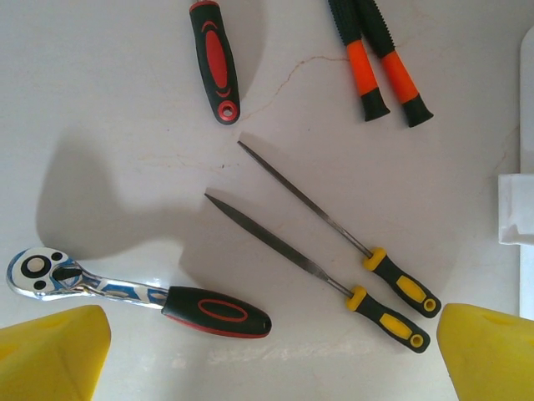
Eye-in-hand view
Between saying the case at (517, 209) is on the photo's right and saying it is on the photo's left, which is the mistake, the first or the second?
The second

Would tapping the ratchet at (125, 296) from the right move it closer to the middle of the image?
No

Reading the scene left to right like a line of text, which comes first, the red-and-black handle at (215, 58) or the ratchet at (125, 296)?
The ratchet

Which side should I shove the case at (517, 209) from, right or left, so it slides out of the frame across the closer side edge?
Left

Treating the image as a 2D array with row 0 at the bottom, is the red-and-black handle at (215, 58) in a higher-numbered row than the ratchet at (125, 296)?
Yes

